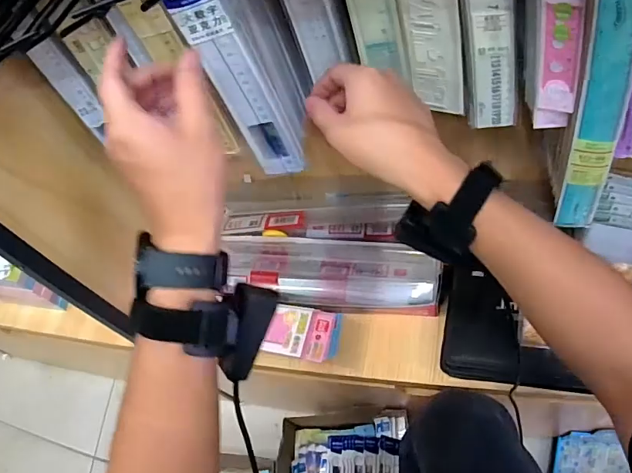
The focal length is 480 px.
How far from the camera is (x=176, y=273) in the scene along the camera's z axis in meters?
0.279

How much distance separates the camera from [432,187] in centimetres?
32.0

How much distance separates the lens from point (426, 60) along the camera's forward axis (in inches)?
16.30

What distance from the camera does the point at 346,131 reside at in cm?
34.2

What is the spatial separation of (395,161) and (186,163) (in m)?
0.140

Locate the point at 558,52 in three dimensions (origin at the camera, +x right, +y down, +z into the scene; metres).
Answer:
(0.205, -0.160, 0.343)

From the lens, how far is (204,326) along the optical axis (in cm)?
28.4

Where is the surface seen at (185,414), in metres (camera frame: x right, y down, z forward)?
(-0.081, 0.110, 0.274)

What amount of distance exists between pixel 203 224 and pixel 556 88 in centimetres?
31.9

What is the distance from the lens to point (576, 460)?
81.8 cm

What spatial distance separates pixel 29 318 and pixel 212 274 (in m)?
0.789

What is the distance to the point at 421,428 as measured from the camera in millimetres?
552

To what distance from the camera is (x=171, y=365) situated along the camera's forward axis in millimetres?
275

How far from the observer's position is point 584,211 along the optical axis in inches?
19.13

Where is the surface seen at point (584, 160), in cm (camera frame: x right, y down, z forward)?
(26.7, -8.3, 41.7)
